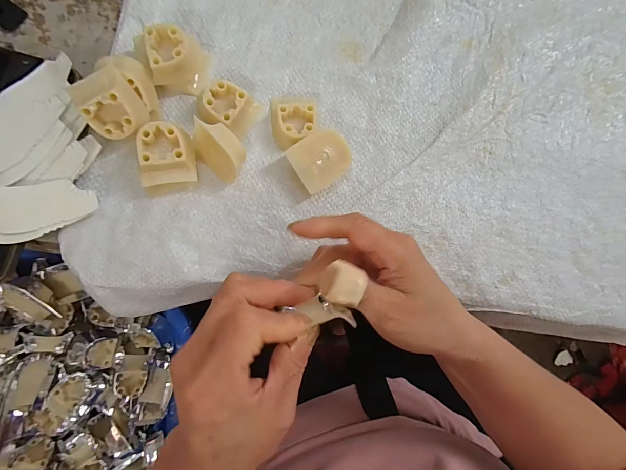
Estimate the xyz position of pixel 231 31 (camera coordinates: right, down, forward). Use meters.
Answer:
(-0.068, -0.170, 0.282)

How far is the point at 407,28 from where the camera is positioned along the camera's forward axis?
0.295 m

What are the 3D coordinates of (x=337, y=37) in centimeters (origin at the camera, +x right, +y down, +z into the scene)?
(2.1, -17.2, 29.3)

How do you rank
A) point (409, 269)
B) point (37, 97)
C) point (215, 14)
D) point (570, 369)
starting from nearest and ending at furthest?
point (409, 269), point (37, 97), point (215, 14), point (570, 369)

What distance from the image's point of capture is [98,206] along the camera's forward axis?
242 millimetres

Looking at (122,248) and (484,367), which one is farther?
(122,248)

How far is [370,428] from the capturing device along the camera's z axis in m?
0.294

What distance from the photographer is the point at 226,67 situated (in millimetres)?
277

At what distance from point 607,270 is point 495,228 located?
0.364ft

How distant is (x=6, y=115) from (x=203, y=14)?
165 millimetres

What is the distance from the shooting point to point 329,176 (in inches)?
10.31

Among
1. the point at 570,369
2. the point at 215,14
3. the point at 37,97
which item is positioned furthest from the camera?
the point at 570,369

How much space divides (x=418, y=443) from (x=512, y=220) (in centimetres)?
20.1

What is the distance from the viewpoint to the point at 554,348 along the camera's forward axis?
1.033 m

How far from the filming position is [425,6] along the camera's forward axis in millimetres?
296

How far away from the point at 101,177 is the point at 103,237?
45mm

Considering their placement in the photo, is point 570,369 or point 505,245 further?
point 570,369

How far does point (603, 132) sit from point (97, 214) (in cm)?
44.3

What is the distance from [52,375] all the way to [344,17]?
1.430 feet

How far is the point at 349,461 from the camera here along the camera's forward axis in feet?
0.859

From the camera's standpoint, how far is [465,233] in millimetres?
287

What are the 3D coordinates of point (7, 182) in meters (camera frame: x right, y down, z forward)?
(-0.205, -0.035, 0.227)

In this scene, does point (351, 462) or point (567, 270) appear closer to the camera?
point (351, 462)
